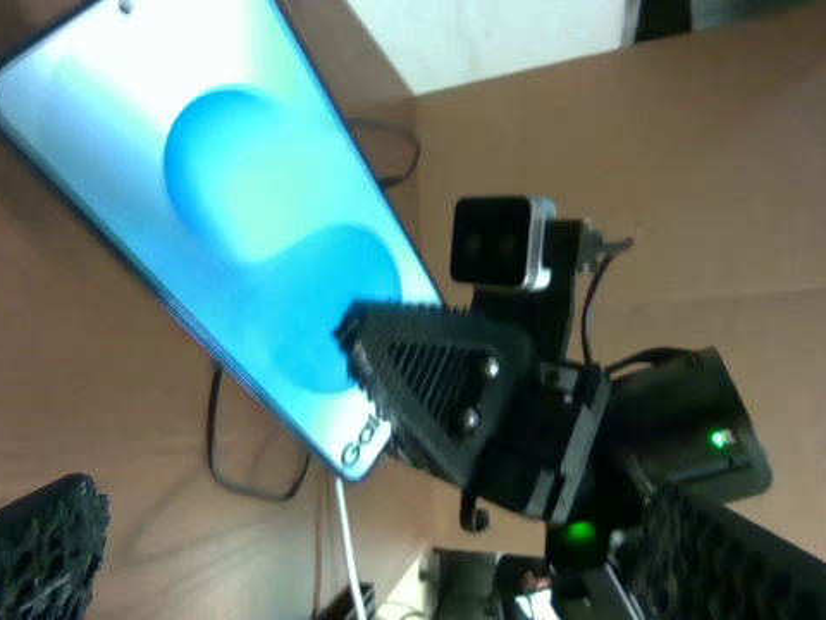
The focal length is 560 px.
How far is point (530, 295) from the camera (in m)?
0.26
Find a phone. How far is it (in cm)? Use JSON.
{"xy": [162, 105], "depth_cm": 12.7}
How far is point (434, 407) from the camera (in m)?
0.20
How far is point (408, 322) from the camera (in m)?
0.19
